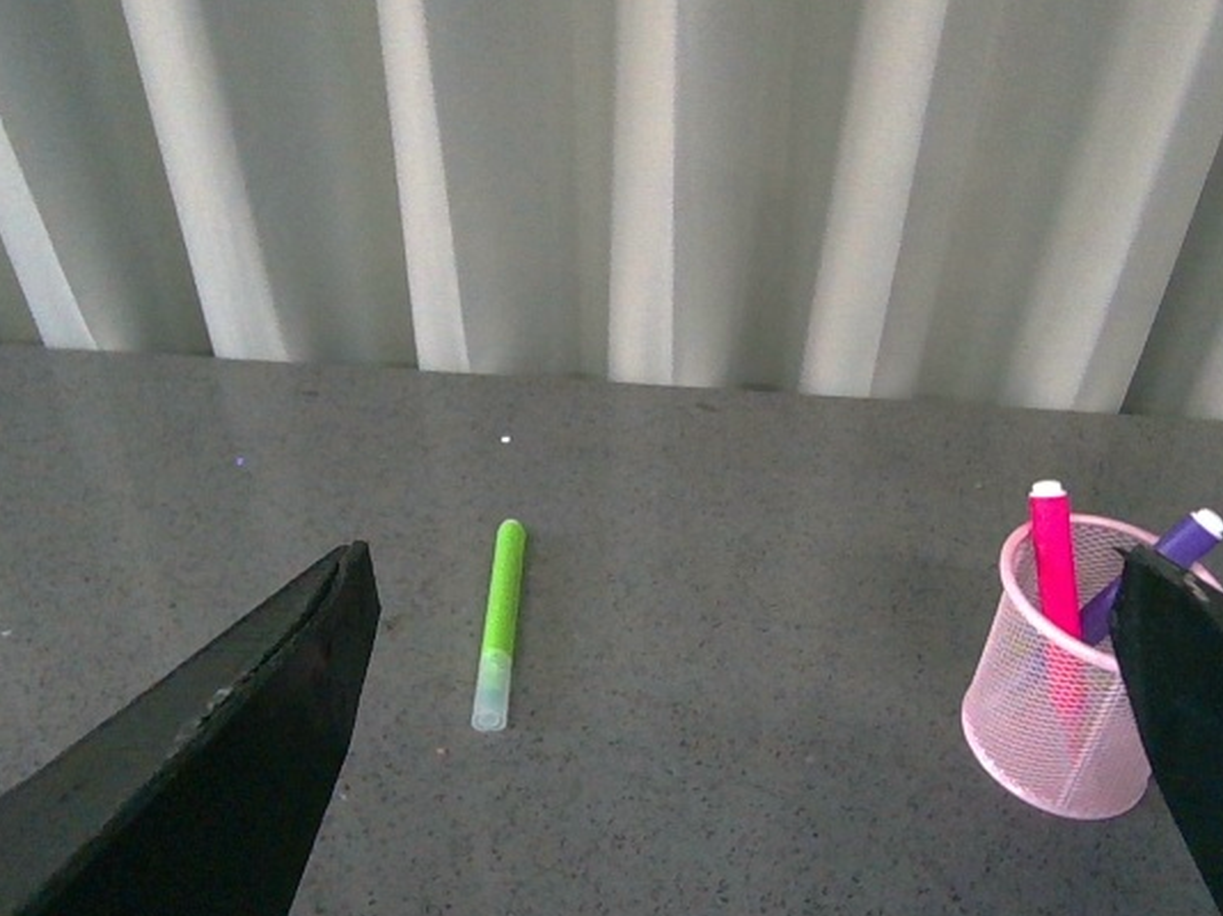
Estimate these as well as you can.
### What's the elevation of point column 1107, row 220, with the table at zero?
14.9 centimeters.

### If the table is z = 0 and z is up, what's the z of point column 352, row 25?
24.1 centimeters.

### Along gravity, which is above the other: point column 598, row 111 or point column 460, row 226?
Point column 598, row 111.

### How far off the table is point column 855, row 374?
2.0 centimeters.

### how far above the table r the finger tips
27.3 centimeters.

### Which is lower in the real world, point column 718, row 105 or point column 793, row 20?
Point column 718, row 105.

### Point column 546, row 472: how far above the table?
0.0 centimeters.

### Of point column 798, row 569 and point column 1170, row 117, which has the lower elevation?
Point column 798, row 569.

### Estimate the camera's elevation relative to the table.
34.2 centimeters.

